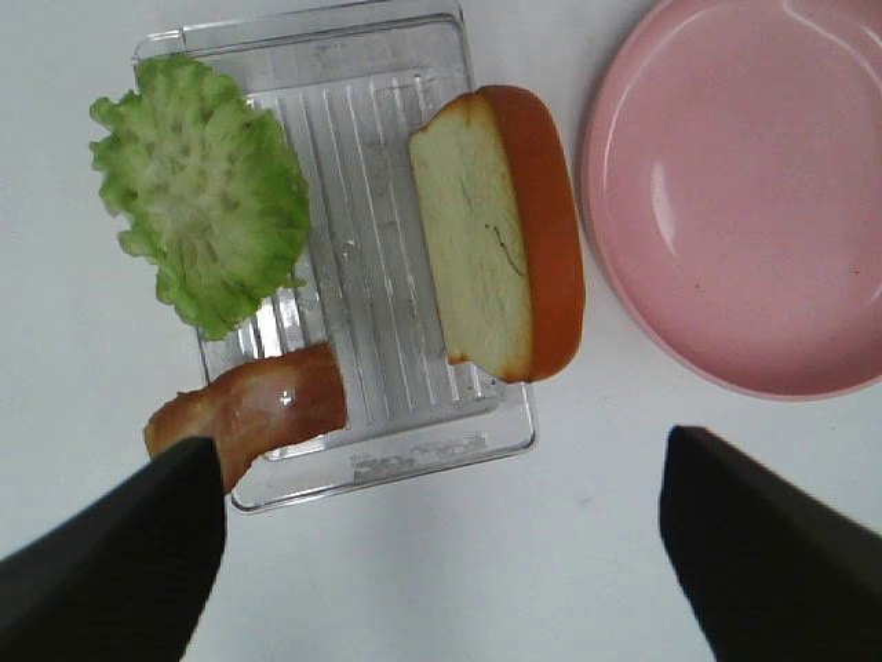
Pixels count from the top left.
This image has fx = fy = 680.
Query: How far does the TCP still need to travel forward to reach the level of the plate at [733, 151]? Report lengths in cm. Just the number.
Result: 24.3
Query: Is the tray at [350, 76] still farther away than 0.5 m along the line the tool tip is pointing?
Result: No
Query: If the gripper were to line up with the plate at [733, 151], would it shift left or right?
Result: right
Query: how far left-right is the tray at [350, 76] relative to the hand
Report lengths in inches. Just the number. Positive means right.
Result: -1.5
